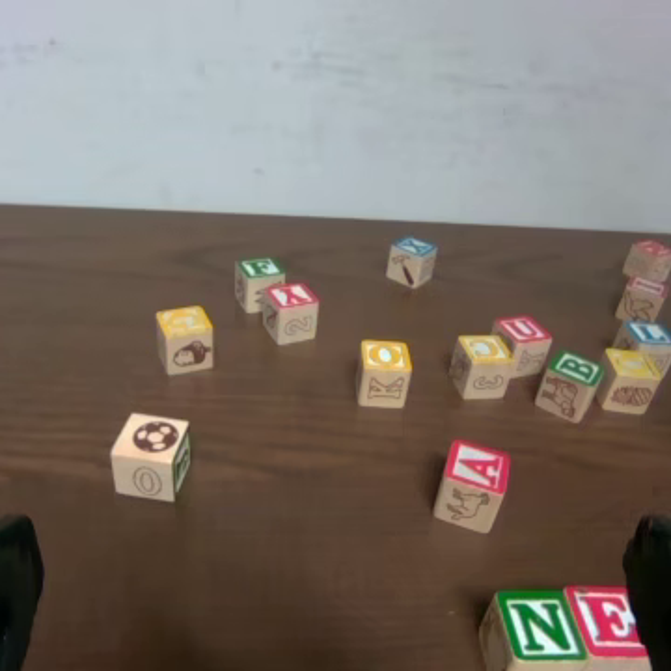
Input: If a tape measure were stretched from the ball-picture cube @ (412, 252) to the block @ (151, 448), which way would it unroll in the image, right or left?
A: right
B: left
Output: B
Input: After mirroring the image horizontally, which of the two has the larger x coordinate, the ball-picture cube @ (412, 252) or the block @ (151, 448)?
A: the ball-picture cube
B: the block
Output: B
